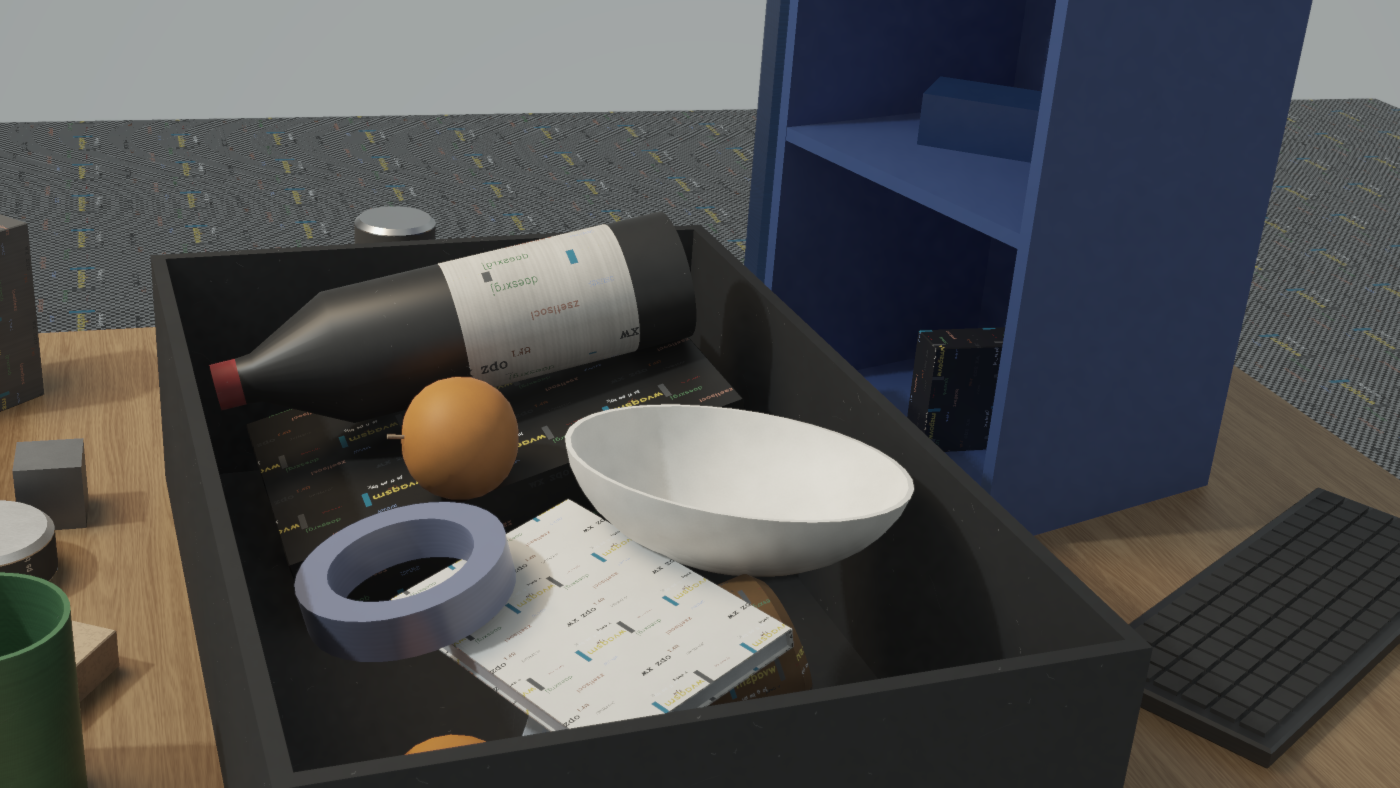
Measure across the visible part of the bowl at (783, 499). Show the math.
Real size ≈ 17.2 cm
Opposite edges: (572, 469), (899, 516)
Size in pixels = √((899 − 572)² + (516 − 469)²) = 330 px
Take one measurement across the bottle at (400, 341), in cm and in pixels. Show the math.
Real size ≈ 31.2 cm
Opposite edges: (215, 388), (689, 269)
Size in pixels = √((689 − 215)² + (388 − 269)²) = 489 px
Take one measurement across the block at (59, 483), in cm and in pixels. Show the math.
Real size ≈ 4.5 cm
Opposite edges: (14, 487), (86, 482)
Size in pixels = √((86 − 14)² + (487 − 482)²) = 72 px
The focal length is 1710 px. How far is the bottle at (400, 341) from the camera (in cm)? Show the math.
Distance = focal length × real size / size in pixels = 1710 × 31.2 / 489 = 109.1 cm
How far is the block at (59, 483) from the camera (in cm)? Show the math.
Distance = focal length × real size / size in pixels = 1710 × 4.5 / 72 = 106.9 cm
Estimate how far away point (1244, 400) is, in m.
1.494
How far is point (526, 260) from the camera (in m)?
1.110
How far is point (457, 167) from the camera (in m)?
5.042
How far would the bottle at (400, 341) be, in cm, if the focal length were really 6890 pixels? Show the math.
Distance = focal length × real size / size in pixels = 6890 × 31.2 / 489 = 439.6 cm
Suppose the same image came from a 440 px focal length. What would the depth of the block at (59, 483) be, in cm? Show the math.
Distance = focal length × real size / size in pixels = 440 × 4.5 / 72 = 27.5 cm
